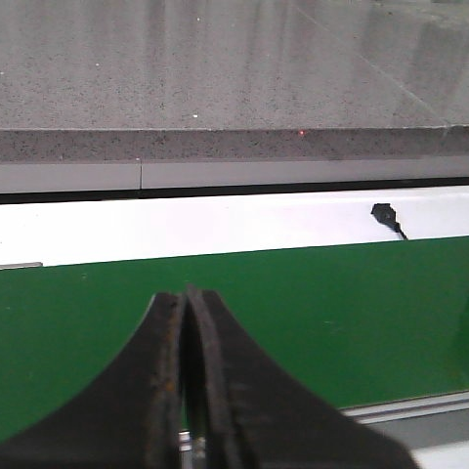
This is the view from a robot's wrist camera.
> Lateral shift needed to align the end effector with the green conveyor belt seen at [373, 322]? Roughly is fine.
Right 148 millimeters
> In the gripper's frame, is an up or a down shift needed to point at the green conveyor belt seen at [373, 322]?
Down
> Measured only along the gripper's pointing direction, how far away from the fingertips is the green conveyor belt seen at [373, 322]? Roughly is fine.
216 millimeters
